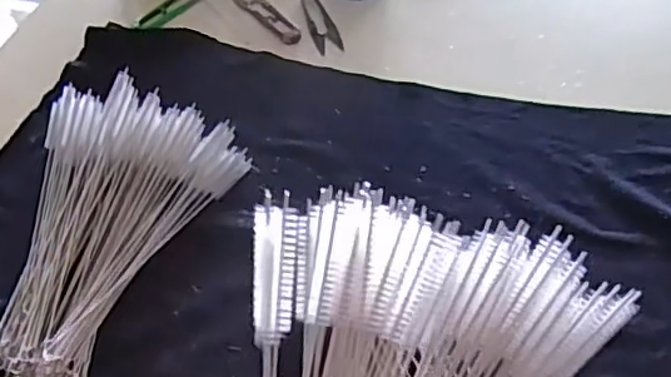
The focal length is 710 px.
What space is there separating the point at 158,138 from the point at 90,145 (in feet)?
0.187

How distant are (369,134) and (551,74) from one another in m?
0.190

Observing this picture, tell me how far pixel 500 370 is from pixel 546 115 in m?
0.356

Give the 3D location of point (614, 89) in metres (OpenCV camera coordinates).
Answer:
(0.260, -0.093, 0.682)

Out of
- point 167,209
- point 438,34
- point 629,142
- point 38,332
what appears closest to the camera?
point 38,332

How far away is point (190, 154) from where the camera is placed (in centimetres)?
58.3

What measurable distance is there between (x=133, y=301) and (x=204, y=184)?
4.56 inches

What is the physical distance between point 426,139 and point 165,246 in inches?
9.69

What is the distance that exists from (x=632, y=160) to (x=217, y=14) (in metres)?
0.428

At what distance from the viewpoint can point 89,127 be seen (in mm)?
588

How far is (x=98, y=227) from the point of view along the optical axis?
0.542 metres

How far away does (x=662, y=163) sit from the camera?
60.5 centimetres

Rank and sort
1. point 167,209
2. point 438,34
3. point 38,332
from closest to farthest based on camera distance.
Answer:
point 38,332 → point 167,209 → point 438,34

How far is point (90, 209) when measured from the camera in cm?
55.0

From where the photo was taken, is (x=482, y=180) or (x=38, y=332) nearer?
(x=38, y=332)

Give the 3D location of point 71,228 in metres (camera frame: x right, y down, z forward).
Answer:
(-0.206, 0.031, 0.540)

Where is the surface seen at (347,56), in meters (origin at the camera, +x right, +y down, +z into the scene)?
(0.011, -0.131, 0.709)

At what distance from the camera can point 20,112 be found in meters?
0.648

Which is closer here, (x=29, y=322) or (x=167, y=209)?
(x=29, y=322)

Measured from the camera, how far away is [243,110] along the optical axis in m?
0.650

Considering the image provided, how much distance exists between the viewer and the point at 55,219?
0.545m

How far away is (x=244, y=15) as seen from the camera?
29.29 inches

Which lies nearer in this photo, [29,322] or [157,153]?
[29,322]
